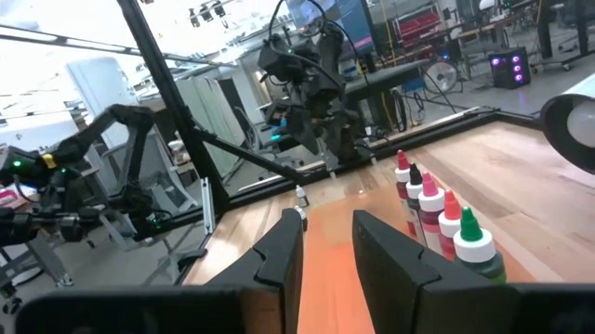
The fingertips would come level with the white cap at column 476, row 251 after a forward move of 9.0cm.
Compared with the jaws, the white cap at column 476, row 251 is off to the right.
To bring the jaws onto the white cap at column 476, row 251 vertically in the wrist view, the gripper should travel 7.9cm down.
